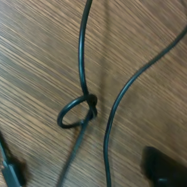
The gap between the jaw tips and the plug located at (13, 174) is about 0.06 metres.
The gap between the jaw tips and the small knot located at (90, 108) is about 0.04 metres.
